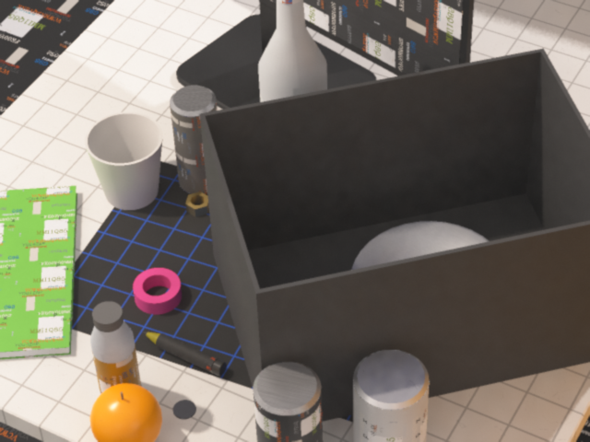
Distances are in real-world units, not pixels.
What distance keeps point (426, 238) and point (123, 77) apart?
1.616 ft

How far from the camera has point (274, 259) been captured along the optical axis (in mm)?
1807

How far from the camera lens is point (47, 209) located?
1.860 metres

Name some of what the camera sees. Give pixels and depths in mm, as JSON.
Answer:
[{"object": "marker", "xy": [187, 353], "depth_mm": 1700}, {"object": "can", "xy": [390, 398], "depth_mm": 1531}]

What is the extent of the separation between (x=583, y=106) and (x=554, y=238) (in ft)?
1.581

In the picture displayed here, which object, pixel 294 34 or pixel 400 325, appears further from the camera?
pixel 294 34

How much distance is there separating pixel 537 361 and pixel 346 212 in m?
0.291

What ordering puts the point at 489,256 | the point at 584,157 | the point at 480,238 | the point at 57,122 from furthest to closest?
the point at 57,122 > the point at 480,238 > the point at 584,157 > the point at 489,256

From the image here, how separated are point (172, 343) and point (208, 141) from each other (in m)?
0.232

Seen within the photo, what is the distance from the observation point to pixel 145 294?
175.5 centimetres

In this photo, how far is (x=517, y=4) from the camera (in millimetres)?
2120

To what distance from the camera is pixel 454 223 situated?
183.7 cm

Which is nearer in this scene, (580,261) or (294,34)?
(580,261)

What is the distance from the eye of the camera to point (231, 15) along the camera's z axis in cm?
212.2

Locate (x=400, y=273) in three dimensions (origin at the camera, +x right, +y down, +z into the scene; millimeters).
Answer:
(101, 50, 1513)

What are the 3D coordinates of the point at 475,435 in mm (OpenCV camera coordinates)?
(185, 221, 1633)

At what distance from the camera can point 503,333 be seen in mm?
1621

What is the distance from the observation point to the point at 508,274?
1.555 m
